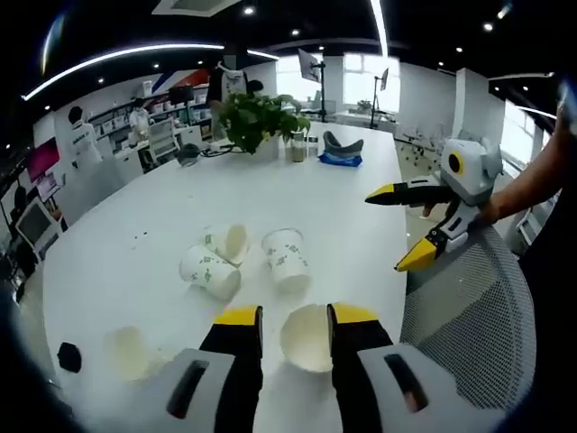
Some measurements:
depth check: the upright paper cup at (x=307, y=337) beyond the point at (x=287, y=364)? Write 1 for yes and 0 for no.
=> 0
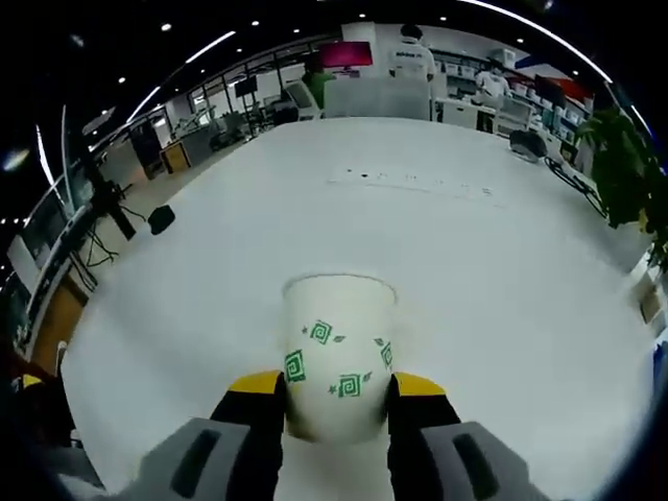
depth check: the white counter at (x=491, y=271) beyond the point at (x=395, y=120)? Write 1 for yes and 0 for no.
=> 0
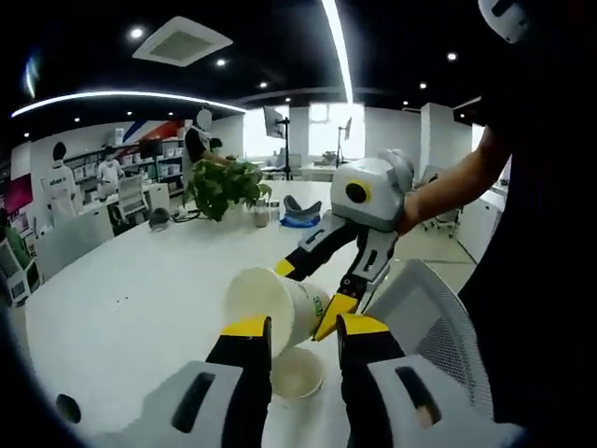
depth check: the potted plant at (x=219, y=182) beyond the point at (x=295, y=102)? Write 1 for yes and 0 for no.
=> 0
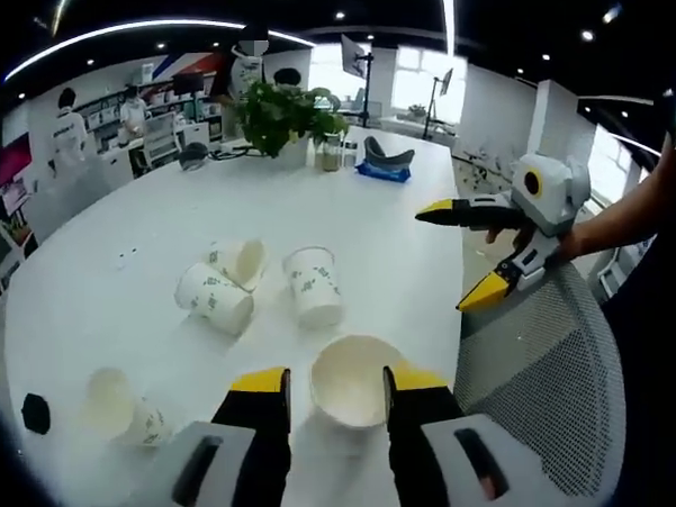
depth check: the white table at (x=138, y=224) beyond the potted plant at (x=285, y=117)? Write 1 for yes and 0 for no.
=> 0
